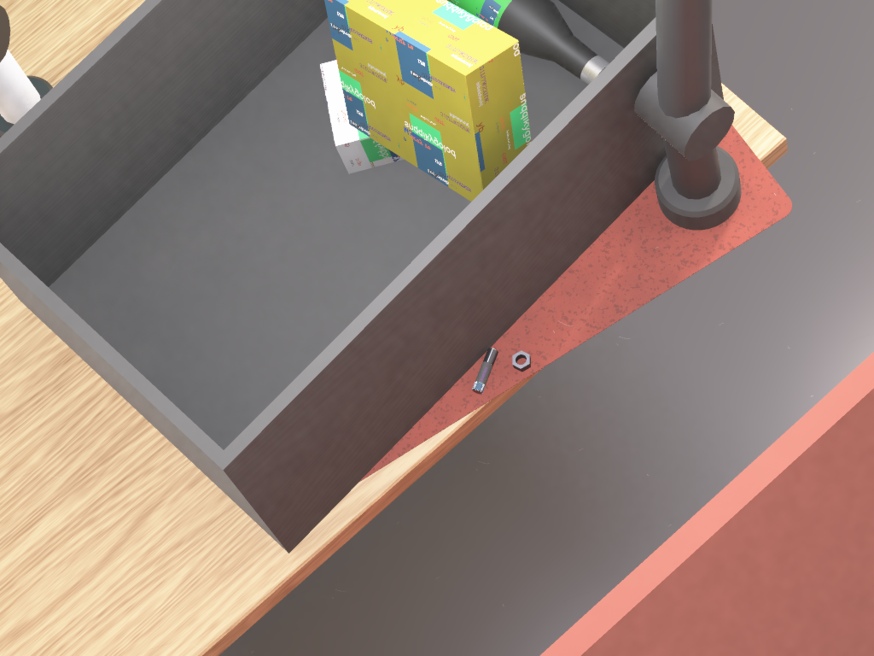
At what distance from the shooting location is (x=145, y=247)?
2206mm

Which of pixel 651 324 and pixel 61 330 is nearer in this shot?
pixel 61 330

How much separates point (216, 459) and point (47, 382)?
0.375 metres

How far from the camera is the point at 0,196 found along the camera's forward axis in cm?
206.1

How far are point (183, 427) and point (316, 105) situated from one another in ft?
1.592

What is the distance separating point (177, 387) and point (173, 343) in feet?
0.154

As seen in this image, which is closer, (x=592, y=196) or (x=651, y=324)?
(x=592, y=196)

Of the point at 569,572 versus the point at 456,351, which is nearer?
the point at 456,351

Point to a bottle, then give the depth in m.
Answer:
(538, 32), 2.160 m

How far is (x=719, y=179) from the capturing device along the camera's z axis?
81.60 inches

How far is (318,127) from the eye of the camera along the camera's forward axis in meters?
2.224

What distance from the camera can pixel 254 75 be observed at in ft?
7.365

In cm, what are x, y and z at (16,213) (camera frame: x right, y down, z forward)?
(-39.7, -10.8, 209.6)

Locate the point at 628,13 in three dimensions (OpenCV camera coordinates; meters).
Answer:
(0.182, -0.299, 2.111)

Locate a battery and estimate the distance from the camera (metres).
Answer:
[485,371], 2.071 metres

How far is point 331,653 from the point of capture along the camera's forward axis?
2962mm

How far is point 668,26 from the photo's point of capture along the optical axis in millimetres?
1831

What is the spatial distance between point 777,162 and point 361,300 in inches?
45.70

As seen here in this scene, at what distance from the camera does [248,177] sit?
2216 mm
